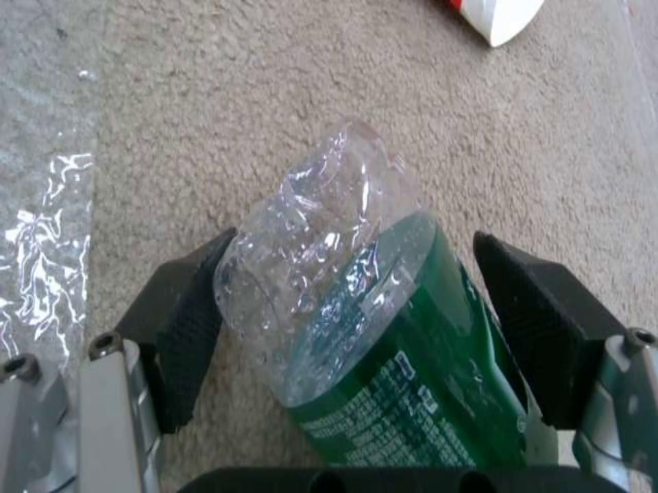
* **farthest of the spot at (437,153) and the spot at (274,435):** the spot at (437,153)
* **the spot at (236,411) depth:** 13 centimeters
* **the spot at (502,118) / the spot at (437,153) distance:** 6 centimeters
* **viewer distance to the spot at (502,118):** 20 centimeters
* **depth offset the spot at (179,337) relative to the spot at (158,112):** -5 centimeters
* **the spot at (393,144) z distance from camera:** 17 centimeters
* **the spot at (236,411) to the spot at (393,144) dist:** 12 centimeters
